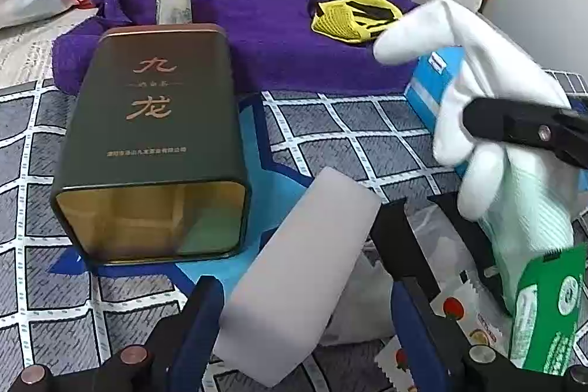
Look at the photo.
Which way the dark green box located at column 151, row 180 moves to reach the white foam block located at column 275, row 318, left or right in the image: right.
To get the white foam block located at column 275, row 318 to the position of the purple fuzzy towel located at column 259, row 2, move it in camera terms 42 mm left, 246 mm up and 243 mm forward.
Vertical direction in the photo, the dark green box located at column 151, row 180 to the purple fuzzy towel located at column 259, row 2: up.
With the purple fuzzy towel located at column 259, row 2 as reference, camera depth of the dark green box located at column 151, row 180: closer.
